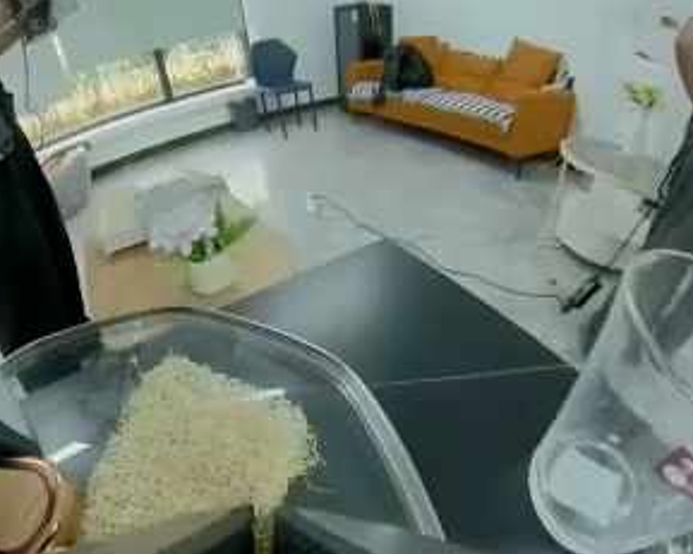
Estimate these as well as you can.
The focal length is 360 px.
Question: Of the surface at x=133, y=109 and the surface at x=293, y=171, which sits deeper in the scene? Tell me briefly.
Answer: Looks like the surface at x=133, y=109.

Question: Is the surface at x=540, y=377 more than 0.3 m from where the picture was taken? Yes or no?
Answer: No

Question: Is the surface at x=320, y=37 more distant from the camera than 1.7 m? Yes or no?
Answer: Yes

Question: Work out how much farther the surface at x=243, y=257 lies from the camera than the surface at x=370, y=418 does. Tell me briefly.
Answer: It's 0.64 m farther away.

